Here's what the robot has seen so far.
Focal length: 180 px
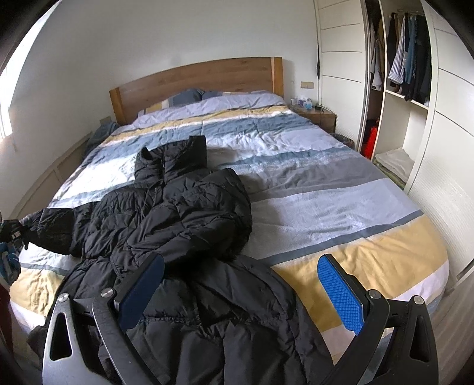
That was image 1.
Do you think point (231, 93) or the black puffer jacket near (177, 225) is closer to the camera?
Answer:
The black puffer jacket near (177, 225).
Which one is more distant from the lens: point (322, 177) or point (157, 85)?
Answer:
Point (157, 85).
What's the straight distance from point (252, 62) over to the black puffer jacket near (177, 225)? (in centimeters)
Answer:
About 180.4 cm.
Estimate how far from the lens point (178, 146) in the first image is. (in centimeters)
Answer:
About 68.3 cm.
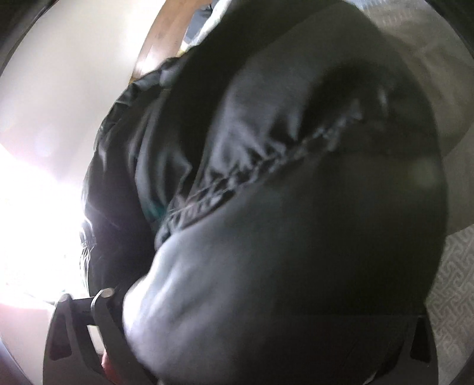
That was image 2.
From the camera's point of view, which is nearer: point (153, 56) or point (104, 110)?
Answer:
Point (153, 56).
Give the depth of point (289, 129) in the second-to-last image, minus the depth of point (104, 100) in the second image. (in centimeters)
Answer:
-38.5 cm.
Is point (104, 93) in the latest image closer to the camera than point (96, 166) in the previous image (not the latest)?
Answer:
No.
